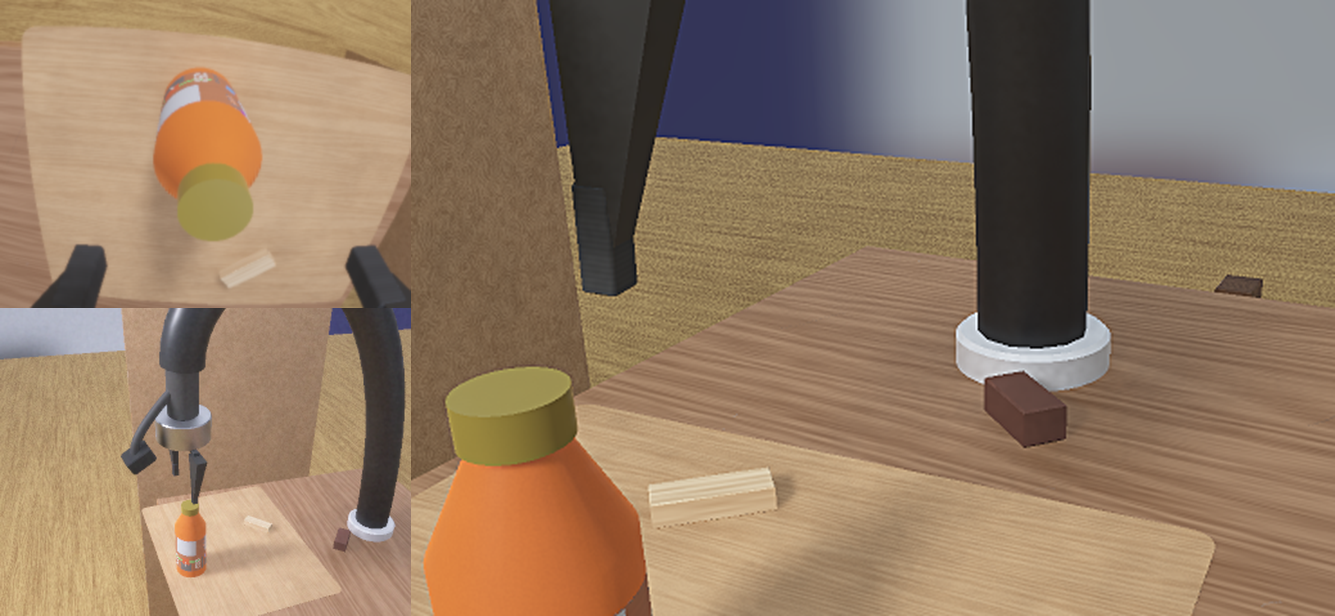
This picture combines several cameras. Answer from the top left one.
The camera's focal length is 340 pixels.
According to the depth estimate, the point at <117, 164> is 0.274 m from the camera.
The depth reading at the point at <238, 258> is 0.329 m.
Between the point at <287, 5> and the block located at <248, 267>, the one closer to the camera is the block located at <248, 267>.
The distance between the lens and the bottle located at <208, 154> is 0.141 m.
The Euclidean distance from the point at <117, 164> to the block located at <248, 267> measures 0.162 m.
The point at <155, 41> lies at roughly 0.232 m from the camera.
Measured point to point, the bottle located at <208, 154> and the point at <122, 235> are 0.201 m apart.
